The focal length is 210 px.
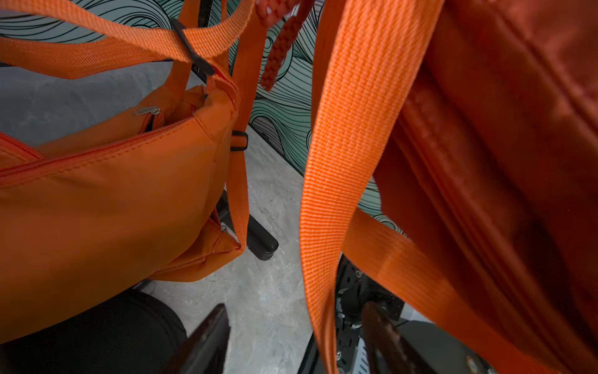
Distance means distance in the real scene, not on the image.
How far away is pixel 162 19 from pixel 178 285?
0.65 metres

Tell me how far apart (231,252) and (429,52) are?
0.24m

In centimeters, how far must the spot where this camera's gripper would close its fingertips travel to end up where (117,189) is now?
15.3

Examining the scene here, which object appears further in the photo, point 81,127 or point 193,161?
point 81,127

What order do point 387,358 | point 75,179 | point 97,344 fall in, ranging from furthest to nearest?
point 97,344, point 75,179, point 387,358

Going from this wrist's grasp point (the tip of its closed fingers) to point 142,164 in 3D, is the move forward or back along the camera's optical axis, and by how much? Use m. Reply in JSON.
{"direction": "forward", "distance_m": 0.054}

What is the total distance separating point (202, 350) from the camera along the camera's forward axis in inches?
2.44

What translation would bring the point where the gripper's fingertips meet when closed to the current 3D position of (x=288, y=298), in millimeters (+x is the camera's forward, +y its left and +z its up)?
(304, 12, -142)

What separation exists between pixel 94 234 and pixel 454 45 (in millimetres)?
246

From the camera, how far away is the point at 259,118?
2.351ft

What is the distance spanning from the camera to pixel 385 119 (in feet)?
0.22

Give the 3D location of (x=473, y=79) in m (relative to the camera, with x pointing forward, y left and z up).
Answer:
(0.063, -0.054, 0.031)

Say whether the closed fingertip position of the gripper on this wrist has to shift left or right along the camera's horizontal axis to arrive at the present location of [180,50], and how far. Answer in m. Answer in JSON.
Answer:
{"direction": "left", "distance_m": 0.061}

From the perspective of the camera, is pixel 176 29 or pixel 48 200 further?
pixel 48 200

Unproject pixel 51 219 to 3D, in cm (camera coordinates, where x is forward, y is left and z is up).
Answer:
(14.7, 17.1, -1.9)

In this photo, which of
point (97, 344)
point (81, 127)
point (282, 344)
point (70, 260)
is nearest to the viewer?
point (70, 260)

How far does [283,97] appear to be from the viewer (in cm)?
64.7

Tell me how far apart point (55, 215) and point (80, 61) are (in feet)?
0.38

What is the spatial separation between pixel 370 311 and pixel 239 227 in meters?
0.20

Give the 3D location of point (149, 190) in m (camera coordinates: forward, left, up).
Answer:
(0.166, 0.115, 0.000)

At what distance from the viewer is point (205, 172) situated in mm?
179

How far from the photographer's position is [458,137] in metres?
0.07

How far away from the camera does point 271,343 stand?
34.0 cm

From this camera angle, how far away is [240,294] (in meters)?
0.36

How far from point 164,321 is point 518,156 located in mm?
333

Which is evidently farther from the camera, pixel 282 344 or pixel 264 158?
pixel 264 158

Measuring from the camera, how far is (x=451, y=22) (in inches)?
2.48
